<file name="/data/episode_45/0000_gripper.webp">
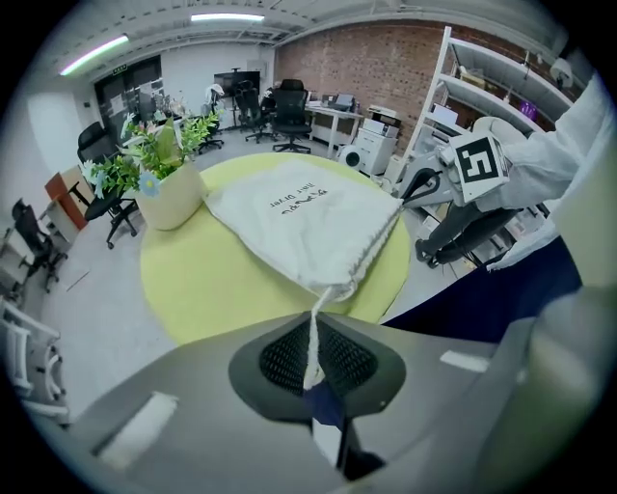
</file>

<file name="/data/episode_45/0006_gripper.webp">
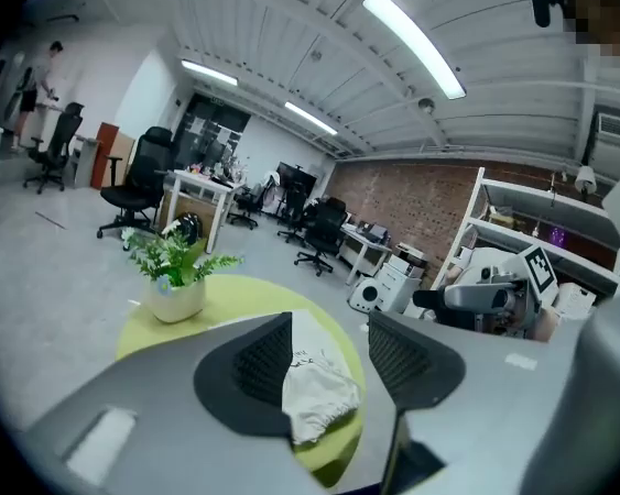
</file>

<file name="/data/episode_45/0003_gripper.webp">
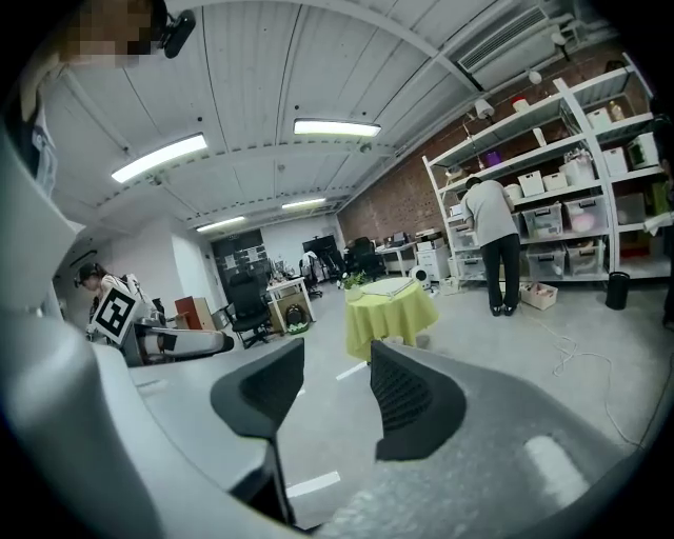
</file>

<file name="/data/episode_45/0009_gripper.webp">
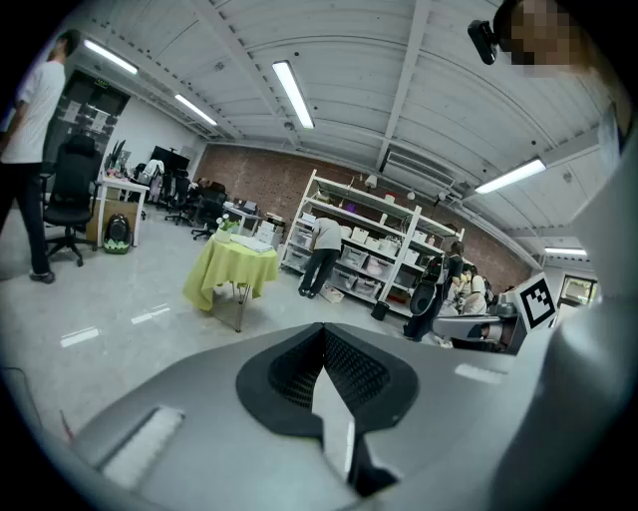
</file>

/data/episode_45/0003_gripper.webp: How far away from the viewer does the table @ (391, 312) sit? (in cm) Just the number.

79.3

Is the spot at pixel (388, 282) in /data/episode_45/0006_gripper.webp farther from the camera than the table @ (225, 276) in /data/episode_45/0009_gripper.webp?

yep

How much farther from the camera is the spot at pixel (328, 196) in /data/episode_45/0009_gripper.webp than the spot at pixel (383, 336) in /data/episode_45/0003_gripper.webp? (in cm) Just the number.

197.3

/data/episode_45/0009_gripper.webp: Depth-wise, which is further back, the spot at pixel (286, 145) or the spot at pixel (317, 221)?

spot at pixel (286, 145)

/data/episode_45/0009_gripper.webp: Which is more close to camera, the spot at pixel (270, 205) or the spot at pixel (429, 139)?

spot at pixel (429, 139)

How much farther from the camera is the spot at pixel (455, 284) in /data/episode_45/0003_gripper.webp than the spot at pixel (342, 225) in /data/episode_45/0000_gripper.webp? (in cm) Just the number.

183.3

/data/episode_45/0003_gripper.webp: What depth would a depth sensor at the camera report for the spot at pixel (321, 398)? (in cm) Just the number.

95.7

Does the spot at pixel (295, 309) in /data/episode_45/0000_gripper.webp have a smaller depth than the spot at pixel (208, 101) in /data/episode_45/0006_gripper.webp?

yep

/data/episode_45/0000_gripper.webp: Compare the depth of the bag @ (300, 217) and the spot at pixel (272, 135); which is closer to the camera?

bag @ (300, 217)

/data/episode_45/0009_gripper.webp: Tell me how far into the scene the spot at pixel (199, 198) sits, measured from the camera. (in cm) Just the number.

293.5

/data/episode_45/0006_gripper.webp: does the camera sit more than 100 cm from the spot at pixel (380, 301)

yep

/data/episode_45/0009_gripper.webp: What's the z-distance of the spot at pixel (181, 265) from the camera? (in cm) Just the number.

145.6

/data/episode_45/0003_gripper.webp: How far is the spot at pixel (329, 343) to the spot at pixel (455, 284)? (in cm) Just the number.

195.6

